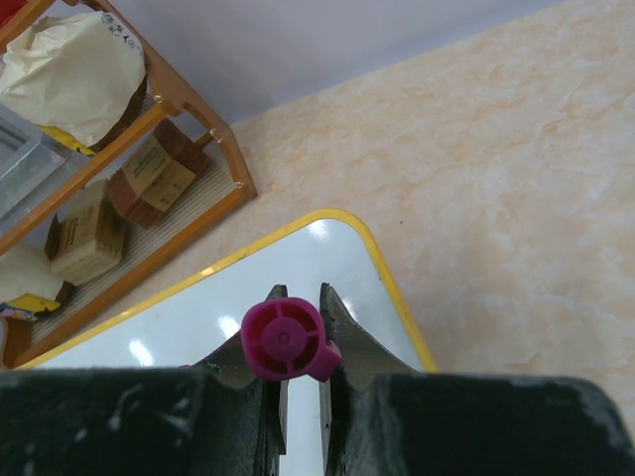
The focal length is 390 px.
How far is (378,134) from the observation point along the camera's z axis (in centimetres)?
47.7

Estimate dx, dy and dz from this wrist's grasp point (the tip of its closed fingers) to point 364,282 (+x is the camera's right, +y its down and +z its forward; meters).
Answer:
(0.029, 0.001, 0.056)

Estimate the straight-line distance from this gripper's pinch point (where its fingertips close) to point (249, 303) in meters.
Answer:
0.088

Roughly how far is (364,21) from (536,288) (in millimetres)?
391

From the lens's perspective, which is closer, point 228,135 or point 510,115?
point 510,115

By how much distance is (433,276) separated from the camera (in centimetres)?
35.8

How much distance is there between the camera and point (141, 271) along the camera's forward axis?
554 mm

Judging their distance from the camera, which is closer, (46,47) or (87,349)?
(87,349)

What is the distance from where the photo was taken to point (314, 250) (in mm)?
213

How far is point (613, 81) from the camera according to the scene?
0.359 meters

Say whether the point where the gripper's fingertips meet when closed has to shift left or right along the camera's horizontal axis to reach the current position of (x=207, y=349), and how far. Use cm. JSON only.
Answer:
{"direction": "left", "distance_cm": 6.4}

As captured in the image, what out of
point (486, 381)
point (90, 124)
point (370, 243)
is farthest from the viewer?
point (90, 124)

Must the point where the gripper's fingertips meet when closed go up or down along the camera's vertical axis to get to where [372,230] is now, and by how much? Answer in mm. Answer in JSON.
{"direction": "up", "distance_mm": 32}

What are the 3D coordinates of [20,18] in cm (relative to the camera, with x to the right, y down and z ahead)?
(-29.7, -22.3, 38.5)

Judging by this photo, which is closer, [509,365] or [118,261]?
[509,365]

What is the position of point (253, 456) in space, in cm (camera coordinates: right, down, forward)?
(-1.0, 3.5, 6.2)

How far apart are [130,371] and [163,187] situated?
58.0 cm

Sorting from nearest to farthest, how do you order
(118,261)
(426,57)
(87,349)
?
(87,349) → (426,57) → (118,261)

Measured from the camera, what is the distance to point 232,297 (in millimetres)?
231

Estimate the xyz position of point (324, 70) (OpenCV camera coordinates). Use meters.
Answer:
(0.011, -0.252, 0.573)

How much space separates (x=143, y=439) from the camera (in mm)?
31

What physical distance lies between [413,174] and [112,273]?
47.9 centimetres

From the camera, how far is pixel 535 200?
1.127ft

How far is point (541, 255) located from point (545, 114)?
0.502 ft

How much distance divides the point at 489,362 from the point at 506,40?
371 millimetres

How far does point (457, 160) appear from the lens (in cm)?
40.4

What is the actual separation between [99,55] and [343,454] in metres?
0.477
